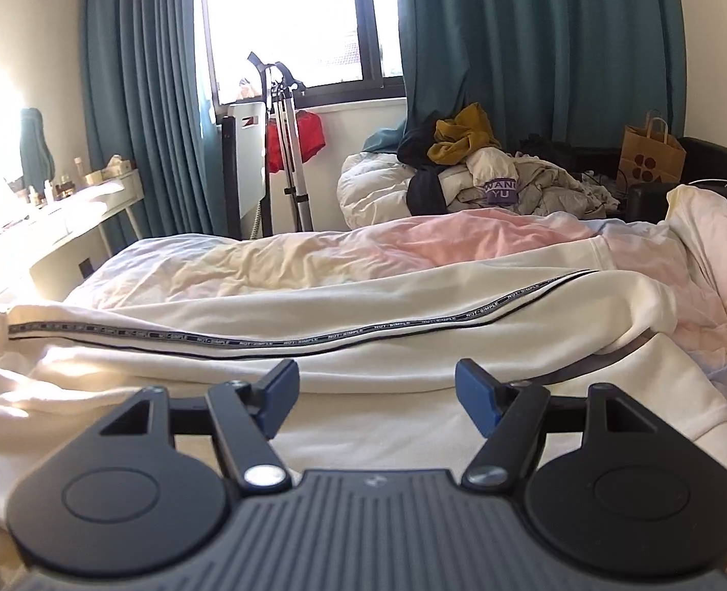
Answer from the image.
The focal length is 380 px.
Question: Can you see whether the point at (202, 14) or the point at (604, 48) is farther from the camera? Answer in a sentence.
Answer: The farther one is the point at (202, 14).

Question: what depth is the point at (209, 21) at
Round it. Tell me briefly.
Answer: Approximately 5 ft.

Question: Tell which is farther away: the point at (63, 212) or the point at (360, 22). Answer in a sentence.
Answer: The point at (360, 22) is the more distant one.

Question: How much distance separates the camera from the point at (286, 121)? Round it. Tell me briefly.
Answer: 4 ft or so.

